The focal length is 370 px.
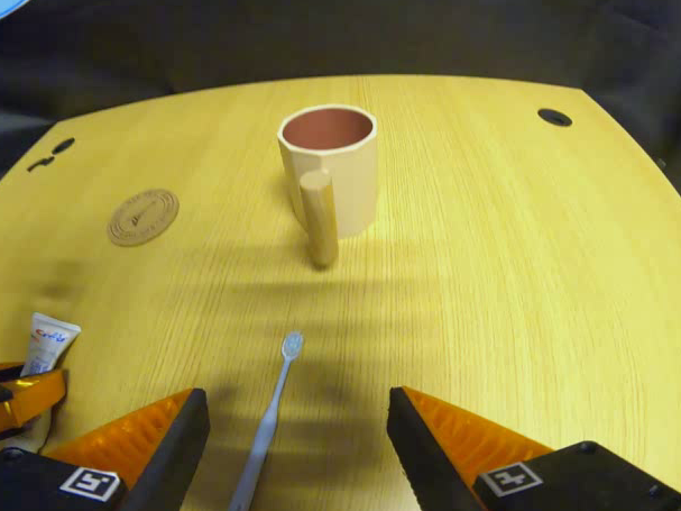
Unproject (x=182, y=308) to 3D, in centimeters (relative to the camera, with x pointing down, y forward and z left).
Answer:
(5.2, 27.8, 13.1)

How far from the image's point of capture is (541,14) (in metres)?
0.357

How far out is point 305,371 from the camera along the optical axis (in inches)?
9.36

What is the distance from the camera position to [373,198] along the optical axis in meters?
0.305

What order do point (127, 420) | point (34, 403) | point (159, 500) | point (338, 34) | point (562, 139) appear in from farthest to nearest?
point (338, 34)
point (562, 139)
point (34, 403)
point (127, 420)
point (159, 500)

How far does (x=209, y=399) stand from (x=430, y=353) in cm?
15.9

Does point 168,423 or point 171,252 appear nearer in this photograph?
point 168,423

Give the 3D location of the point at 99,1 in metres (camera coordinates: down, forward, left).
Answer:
(-0.433, 0.310, 0.344)

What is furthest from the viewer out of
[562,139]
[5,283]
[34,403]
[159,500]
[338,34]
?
[338,34]

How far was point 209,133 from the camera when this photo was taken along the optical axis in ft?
1.510

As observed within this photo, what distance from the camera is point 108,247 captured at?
0.331 m

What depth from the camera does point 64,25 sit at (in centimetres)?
32.9

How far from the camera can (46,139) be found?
0.533 m

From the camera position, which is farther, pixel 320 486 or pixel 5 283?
pixel 5 283

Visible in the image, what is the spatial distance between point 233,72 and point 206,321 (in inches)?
18.85

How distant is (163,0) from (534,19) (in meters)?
0.558

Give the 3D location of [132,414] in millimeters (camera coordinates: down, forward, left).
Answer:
(72, 110, 78)

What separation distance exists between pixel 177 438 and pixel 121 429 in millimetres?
22

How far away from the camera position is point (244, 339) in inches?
10.07

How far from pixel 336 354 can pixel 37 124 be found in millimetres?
837

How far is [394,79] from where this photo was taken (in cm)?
52.1

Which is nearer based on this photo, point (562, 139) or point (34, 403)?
point (34, 403)

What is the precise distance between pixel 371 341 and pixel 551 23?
22.71 inches
